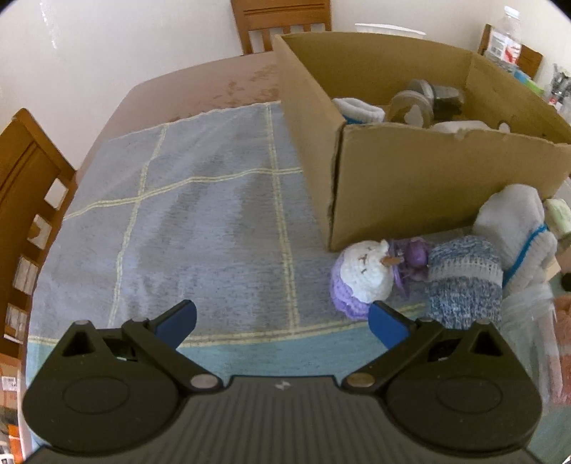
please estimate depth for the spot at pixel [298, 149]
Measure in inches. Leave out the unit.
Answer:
9.2
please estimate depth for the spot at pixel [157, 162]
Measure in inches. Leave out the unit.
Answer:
10.7
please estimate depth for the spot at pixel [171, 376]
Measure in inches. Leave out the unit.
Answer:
2.4
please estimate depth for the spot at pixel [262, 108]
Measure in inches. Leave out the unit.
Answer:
12.4
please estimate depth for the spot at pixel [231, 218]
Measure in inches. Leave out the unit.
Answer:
8.4
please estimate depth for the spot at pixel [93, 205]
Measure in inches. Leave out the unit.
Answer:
9.7
